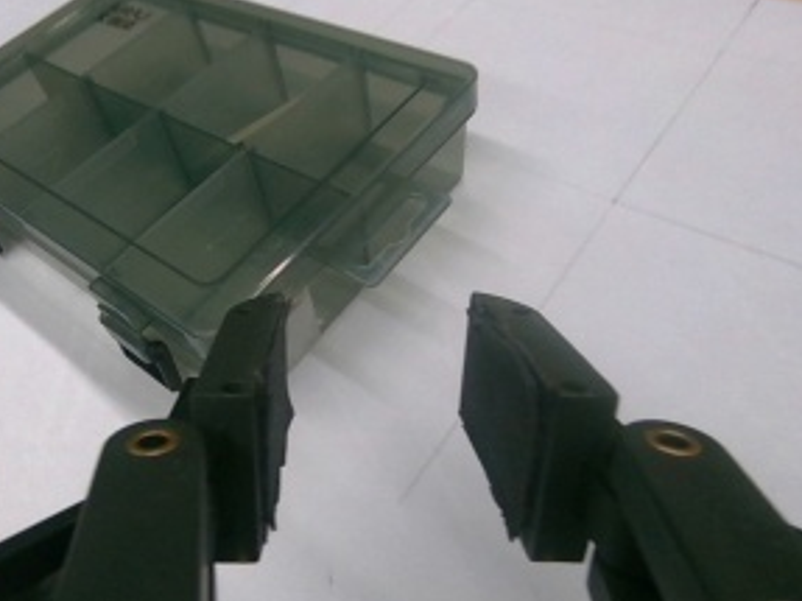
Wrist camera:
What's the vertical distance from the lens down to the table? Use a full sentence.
The camera is 6.7 in above the table.
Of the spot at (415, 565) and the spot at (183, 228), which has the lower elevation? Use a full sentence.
The one that's lower is the spot at (415, 565).
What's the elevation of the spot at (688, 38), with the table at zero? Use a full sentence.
Relative to the table, the height of the spot at (688, 38) is 0.0 in.
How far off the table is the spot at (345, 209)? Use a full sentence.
Measured up from the table, the spot at (345, 209) is at 1.7 in.
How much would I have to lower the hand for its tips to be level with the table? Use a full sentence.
The fingertips are 2.9 in off the table.
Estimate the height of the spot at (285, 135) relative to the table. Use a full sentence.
The spot at (285, 135) is 1.4 in above the table.
